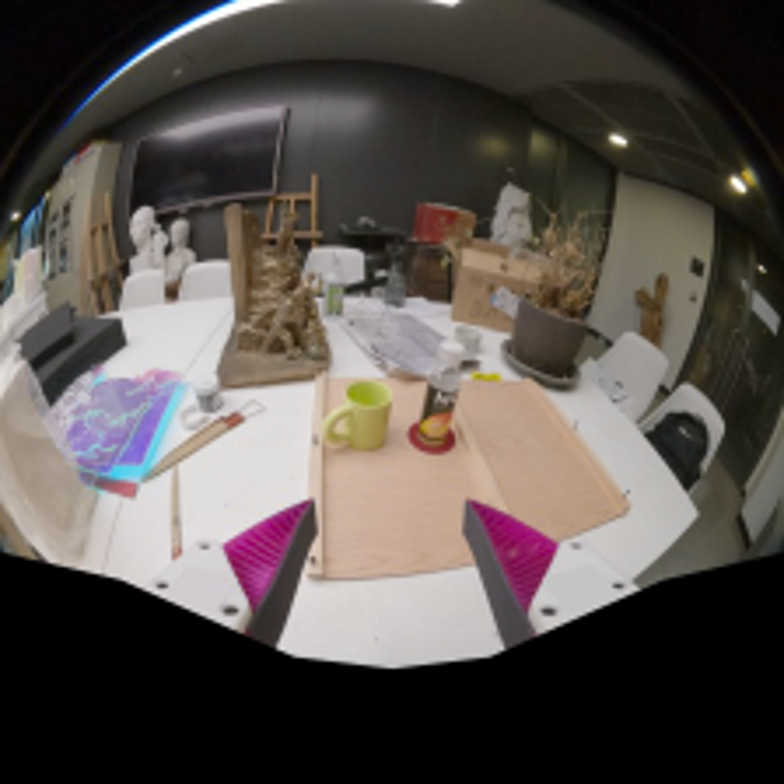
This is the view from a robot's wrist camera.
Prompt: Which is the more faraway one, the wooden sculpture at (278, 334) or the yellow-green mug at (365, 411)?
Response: The wooden sculpture.

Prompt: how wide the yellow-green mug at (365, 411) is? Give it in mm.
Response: About 88 mm.

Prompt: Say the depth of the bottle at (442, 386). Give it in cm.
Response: About 48.7 cm.

